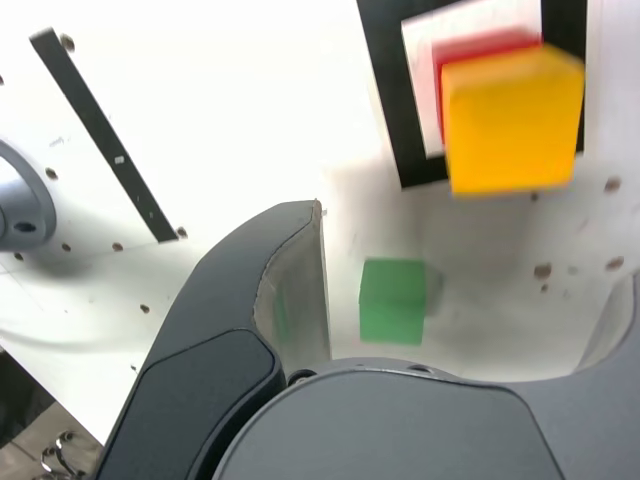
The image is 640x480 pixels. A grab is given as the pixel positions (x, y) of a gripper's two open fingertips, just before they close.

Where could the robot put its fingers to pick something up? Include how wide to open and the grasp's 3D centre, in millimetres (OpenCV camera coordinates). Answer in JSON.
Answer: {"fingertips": [[347, 289], [439, 295]], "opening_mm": 62, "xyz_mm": [52, 36, 267]}

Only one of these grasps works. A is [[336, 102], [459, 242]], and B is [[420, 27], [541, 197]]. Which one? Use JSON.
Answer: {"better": "B", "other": "misses"}

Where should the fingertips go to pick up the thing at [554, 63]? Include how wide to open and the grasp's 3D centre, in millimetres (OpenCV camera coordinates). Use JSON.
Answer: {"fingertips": [[415, 124], [584, 102]], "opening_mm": 63, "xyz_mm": [72, -51, 156]}

